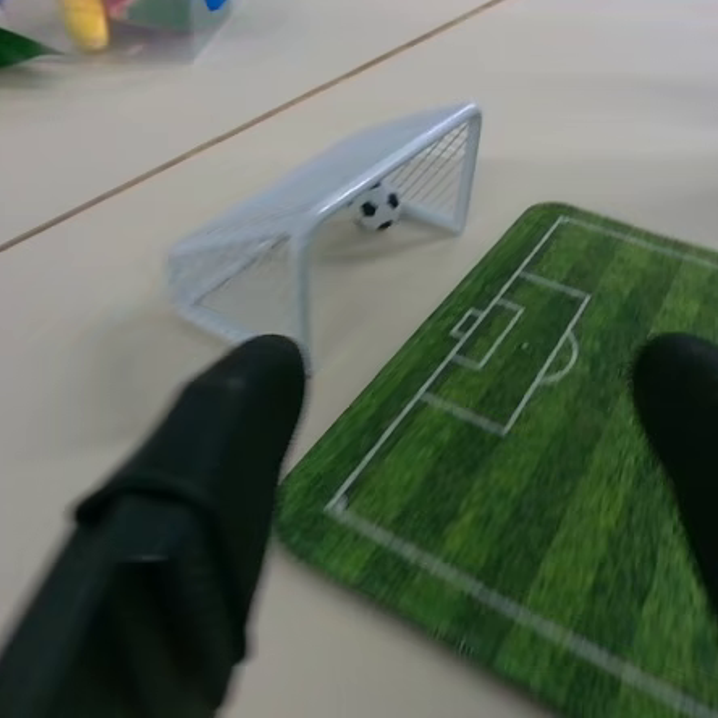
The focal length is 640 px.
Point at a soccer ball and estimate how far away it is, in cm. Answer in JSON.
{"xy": [379, 207], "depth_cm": 28.5}
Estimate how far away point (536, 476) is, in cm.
18.5
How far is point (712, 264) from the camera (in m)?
0.273
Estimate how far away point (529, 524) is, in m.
0.173
